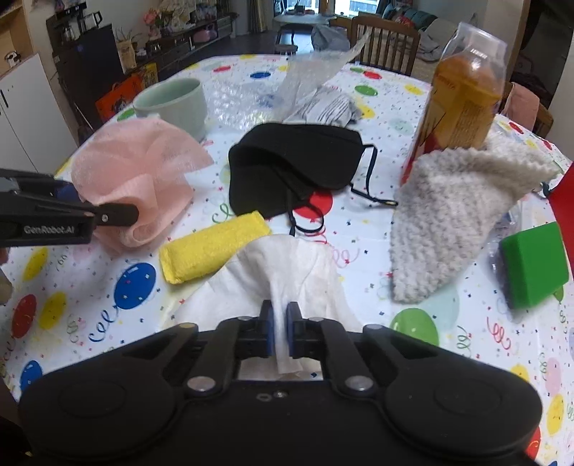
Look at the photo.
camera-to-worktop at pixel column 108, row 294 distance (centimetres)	19
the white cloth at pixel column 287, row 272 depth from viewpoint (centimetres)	15
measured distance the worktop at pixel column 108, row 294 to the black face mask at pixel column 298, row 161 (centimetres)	21
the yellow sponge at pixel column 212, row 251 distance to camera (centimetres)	19
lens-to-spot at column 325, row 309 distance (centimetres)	15
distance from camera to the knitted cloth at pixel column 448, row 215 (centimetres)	18
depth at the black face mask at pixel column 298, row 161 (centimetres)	25
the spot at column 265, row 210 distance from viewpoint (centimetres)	23
